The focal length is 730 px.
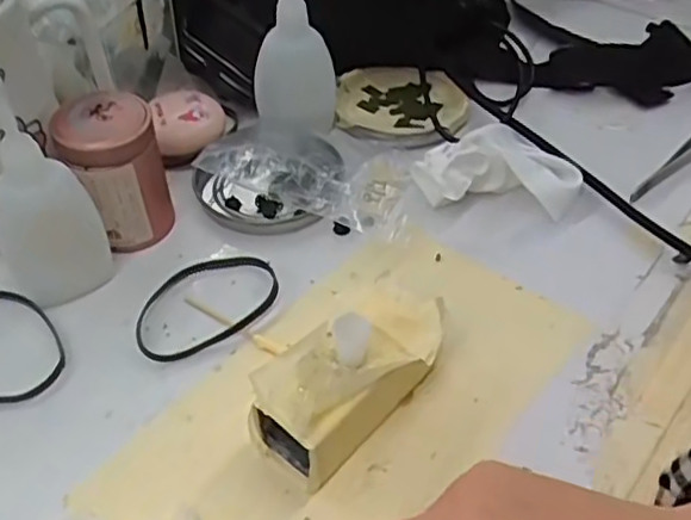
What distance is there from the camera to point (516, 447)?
0.950 feet

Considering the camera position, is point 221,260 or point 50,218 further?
point 221,260

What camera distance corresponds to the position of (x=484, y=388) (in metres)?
0.306

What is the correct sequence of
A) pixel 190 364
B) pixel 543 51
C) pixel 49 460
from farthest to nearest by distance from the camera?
1. pixel 543 51
2. pixel 190 364
3. pixel 49 460

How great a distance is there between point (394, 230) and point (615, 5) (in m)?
0.314

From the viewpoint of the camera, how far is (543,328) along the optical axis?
0.329 metres

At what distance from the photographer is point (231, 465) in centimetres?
28.1

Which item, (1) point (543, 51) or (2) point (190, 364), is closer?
(2) point (190, 364)

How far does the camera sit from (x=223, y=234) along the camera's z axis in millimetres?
373

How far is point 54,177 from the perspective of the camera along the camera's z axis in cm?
31.4

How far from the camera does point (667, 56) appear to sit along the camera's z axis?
17.96 inches

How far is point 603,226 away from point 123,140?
23.9 centimetres

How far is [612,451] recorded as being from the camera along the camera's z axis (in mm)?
284

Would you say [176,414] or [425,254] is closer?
[176,414]

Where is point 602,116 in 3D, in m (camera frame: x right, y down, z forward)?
(0.154, -0.086, 0.439)

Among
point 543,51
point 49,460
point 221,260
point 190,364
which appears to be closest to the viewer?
point 49,460

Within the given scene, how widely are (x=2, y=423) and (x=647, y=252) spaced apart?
0.304 meters

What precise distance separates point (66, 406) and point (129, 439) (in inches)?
1.28

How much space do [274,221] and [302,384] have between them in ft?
0.422

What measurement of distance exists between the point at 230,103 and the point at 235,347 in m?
0.183

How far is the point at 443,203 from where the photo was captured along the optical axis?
38.1 centimetres

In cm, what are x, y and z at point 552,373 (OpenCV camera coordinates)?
(8.8, 4.8, 31.2)

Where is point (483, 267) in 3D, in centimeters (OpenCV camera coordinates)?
(6.7, 0.4, 35.6)
